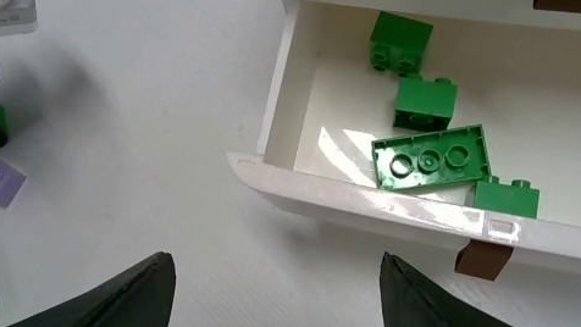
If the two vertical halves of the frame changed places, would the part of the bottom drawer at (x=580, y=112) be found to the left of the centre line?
yes
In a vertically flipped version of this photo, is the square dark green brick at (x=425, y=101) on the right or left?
right
